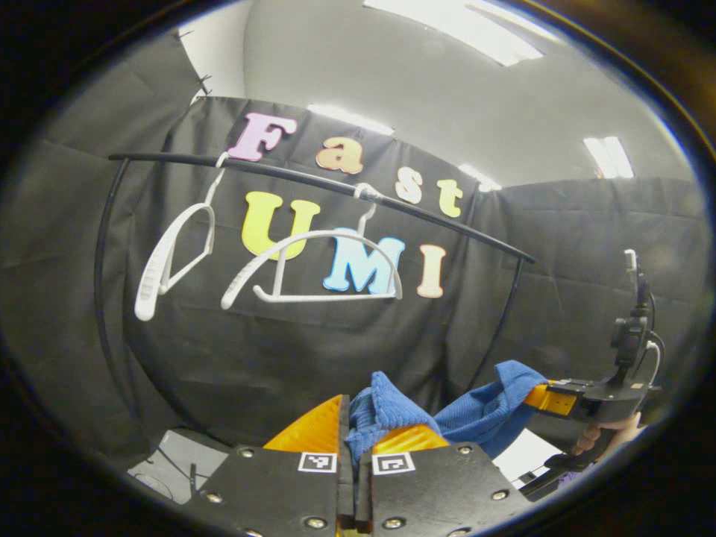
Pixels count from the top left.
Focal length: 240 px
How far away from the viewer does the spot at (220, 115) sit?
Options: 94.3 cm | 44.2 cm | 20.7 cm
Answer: 94.3 cm
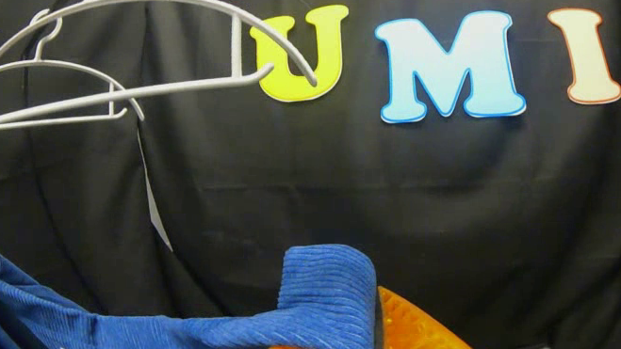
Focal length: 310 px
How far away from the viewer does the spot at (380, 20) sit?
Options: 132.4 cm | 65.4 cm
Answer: 65.4 cm
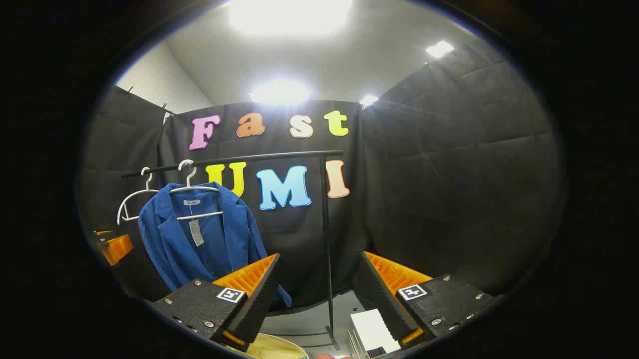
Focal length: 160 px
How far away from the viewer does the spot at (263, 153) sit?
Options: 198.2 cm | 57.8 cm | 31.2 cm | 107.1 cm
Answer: 107.1 cm
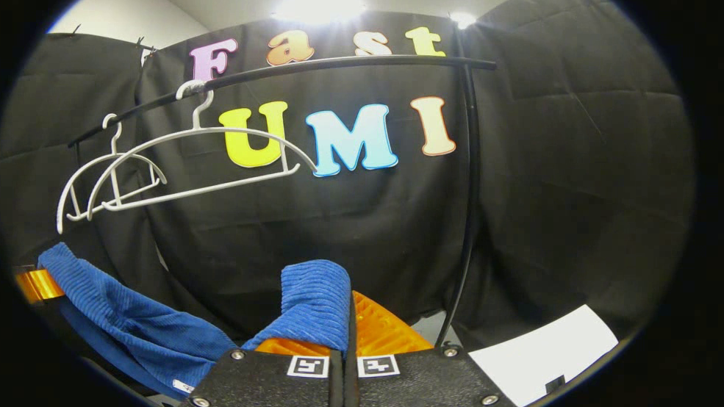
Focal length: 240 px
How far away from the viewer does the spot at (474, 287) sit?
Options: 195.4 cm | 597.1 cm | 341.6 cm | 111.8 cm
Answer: 111.8 cm
